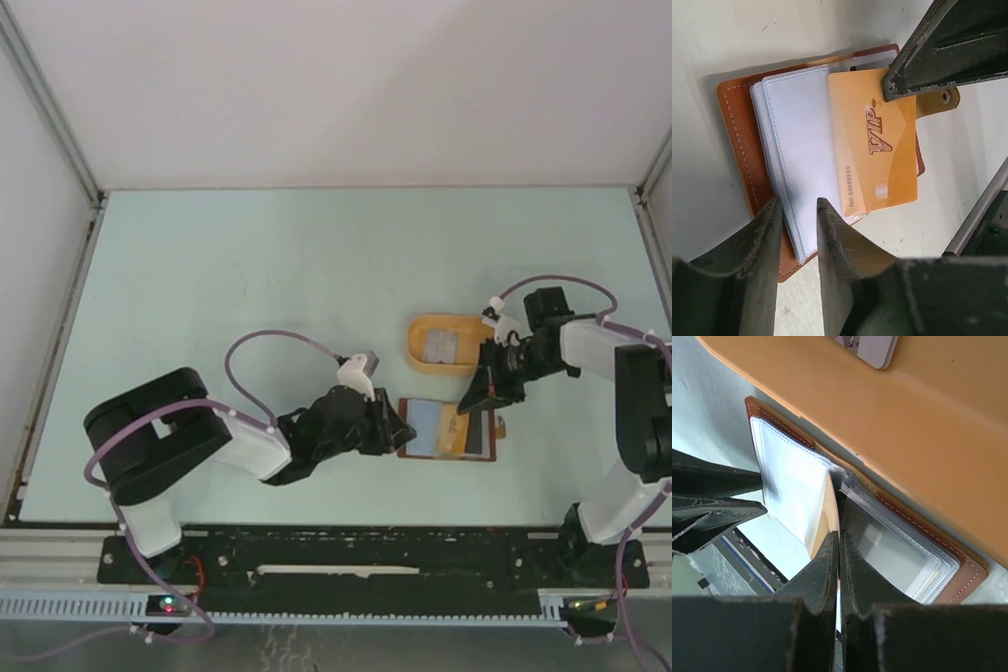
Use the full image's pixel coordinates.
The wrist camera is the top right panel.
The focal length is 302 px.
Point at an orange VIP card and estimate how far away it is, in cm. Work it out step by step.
Pixel: (874, 154)
Endpoints: (870, 69), (883, 208)
Span in the image = √((883 - 870)² + (208 - 69)²) = 140 px
Physical span ≈ 8.6 cm
Depth = focal length × physical span / span in the image = 302 × 8.6 / 140 = 18.6 cm
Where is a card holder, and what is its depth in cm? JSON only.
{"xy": [738, 147], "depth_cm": 13.6}
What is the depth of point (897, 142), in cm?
18.7
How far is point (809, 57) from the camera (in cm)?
17.2
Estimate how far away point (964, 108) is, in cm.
32.3
